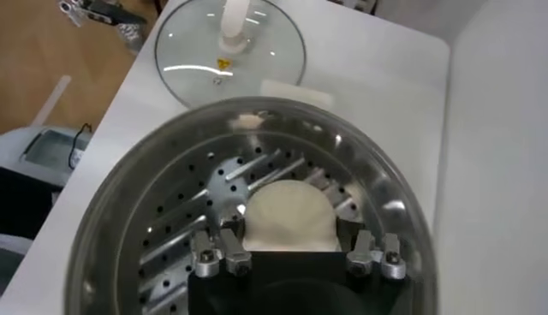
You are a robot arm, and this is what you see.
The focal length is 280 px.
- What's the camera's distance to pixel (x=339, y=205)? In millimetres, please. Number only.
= 313
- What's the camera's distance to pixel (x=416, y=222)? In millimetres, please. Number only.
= 247
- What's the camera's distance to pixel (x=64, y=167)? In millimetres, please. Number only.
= 1007
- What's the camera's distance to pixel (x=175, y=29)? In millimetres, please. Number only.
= 551
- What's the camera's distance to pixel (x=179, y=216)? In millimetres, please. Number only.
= 293
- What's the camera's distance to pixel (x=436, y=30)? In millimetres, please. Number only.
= 720
